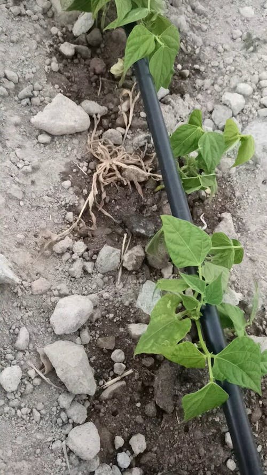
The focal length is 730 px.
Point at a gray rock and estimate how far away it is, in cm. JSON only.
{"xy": [62, 117], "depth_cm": 79.8}
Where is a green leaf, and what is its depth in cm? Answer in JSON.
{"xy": [163, 326], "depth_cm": 63.8}
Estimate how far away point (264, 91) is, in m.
0.873
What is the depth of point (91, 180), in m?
0.794
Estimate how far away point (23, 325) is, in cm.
69.7
